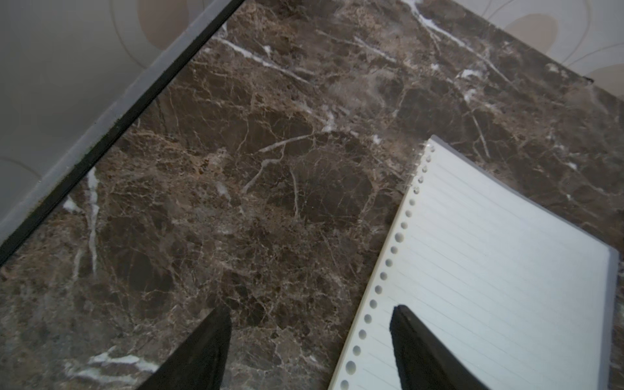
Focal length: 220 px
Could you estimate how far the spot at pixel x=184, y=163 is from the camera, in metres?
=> About 0.165 m.
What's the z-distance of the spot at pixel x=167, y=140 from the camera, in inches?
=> 6.6 in, roughly.
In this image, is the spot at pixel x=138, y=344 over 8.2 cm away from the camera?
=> Yes.
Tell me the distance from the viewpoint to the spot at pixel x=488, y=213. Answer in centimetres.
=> Somewhere near 18.1 cm.
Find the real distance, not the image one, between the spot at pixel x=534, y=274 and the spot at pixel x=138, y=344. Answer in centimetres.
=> They're about 29.0 cm apart.
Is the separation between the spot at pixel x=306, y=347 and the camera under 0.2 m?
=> Yes.
